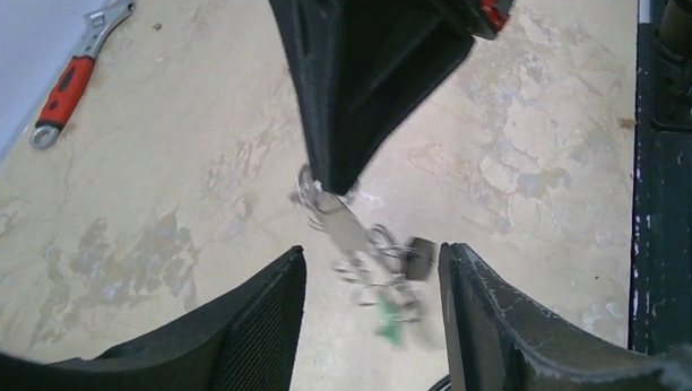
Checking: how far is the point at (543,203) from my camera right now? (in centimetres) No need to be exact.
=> Looks like 41 centimetres.
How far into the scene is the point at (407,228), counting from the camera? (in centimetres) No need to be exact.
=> Somewhere near 44 centimetres.
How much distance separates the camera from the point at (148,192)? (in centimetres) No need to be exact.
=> 55 centimetres.
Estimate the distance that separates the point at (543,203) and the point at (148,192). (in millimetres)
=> approx 405 millimetres
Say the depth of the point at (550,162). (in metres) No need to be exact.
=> Maybe 0.42 metres.
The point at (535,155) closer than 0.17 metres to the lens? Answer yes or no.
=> no
